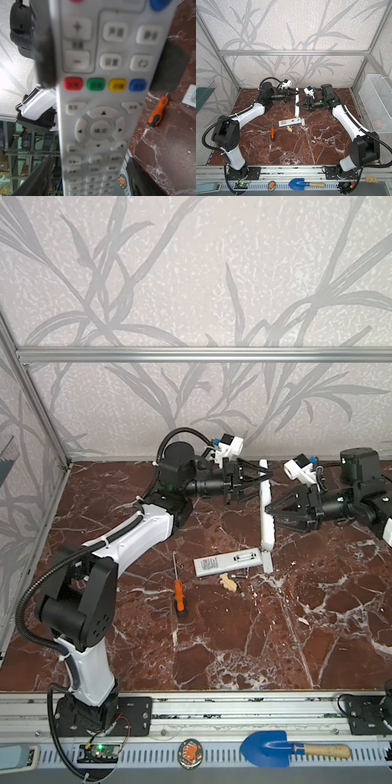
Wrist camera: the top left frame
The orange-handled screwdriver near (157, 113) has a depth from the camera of 375 mm.
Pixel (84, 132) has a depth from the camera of 63 mm.
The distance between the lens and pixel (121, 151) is 77 mm.
